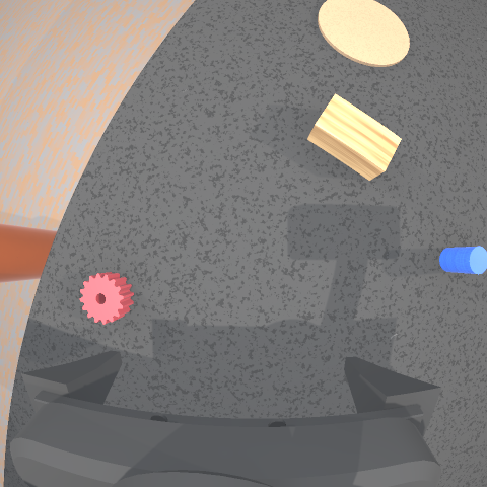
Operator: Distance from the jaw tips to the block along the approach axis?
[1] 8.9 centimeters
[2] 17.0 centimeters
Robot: 1
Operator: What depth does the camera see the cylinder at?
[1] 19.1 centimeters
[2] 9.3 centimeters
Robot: 1
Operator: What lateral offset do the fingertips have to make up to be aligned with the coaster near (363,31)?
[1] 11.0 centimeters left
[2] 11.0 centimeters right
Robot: 2
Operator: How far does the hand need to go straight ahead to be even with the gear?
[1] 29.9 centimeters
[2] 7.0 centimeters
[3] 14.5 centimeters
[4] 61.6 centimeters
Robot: 2
